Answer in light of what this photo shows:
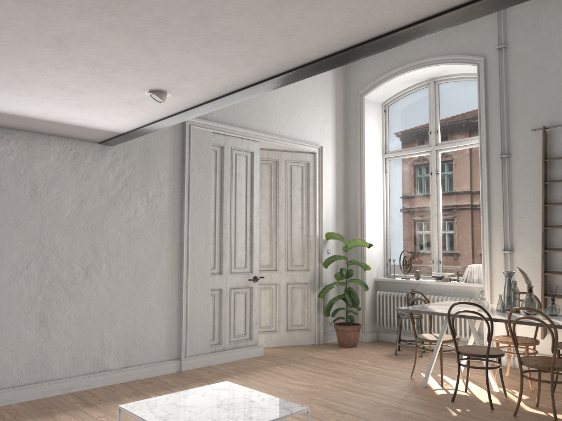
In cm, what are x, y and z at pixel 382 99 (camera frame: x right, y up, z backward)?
(161, 183, -774)

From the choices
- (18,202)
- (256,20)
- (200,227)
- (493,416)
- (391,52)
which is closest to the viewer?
(256,20)

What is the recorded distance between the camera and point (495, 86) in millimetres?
6055

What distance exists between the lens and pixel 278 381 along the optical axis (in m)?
5.08

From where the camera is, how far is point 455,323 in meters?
6.42

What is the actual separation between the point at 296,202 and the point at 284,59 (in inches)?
173

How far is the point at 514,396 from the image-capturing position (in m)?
4.60

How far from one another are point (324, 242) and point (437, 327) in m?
1.97

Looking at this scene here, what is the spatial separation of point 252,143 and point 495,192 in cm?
313

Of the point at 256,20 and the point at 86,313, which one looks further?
the point at 86,313

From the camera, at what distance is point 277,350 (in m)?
6.67

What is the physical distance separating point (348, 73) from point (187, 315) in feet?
15.1

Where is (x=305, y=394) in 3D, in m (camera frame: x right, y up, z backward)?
(0.24, -1.71, -4.61)

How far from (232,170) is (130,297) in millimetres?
2049

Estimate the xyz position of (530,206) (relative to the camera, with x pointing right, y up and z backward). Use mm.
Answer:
(2913, 91, -5683)

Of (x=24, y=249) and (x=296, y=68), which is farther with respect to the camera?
(x=24, y=249)

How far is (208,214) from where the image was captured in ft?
19.3

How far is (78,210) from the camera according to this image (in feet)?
15.8

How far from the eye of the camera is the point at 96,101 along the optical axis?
358cm

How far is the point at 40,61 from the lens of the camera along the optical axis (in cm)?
282

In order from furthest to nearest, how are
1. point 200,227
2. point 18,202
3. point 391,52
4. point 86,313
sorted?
point 391,52 → point 200,227 → point 86,313 → point 18,202

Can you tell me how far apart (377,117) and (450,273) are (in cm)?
269

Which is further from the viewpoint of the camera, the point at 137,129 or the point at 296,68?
the point at 137,129
